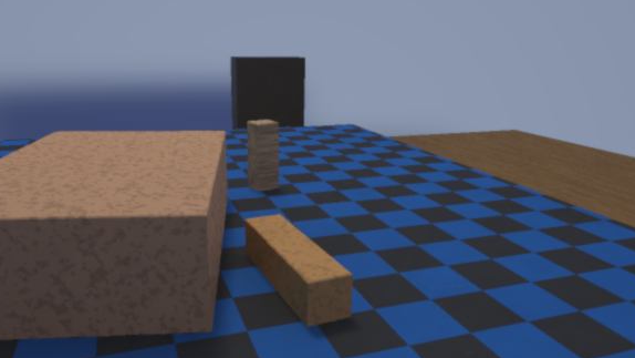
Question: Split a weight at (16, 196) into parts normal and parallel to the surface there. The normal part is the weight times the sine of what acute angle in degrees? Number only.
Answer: 90

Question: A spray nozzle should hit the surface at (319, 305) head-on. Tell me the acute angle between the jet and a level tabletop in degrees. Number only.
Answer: 0

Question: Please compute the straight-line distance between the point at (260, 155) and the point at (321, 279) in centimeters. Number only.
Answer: 26

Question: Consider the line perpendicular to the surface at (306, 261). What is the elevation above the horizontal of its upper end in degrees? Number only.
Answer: 90

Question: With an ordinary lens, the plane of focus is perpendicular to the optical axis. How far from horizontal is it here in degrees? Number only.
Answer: 75

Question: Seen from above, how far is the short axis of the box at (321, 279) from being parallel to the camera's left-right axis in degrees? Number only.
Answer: 27

